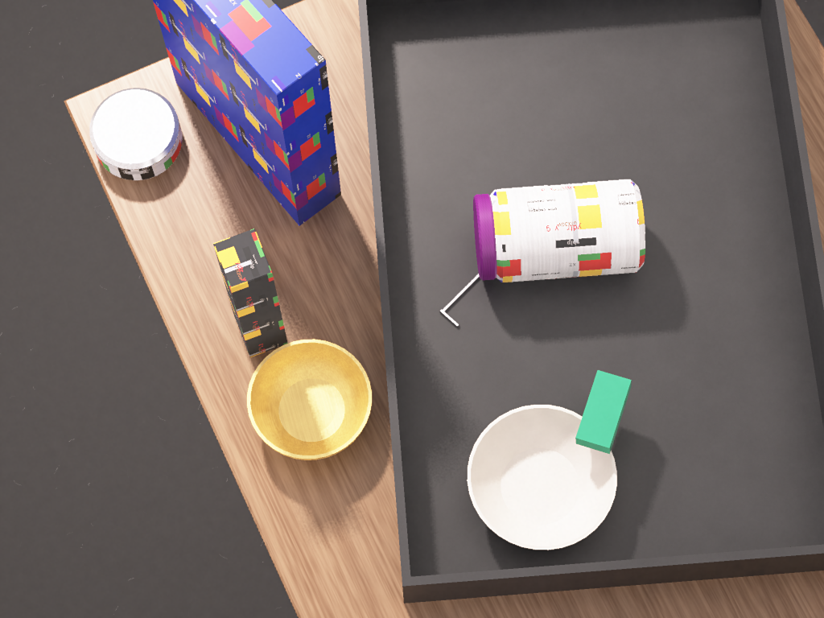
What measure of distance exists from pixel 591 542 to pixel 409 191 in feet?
1.241

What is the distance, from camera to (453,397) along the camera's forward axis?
5.891ft

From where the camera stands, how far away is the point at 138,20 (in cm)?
285.0

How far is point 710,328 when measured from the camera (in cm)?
181.5

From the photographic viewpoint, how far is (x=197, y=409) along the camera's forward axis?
2650mm

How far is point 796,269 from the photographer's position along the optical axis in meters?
1.833

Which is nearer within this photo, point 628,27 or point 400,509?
point 400,509

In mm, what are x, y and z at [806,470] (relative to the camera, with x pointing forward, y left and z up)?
(1769, -356, -146)

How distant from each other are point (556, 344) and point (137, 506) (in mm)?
966

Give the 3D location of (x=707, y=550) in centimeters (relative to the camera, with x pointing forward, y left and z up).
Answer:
(174.5, -26.3, -21.5)

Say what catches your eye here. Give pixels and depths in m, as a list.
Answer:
- bowl (540, 479): 1.765 m
- jar (559, 231): 1.760 m

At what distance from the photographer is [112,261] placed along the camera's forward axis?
2724mm

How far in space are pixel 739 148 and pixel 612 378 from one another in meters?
0.291

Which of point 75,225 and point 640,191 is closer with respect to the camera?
point 640,191

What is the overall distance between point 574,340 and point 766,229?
0.214 meters

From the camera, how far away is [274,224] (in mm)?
1858

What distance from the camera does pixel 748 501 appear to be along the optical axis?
69.27 inches
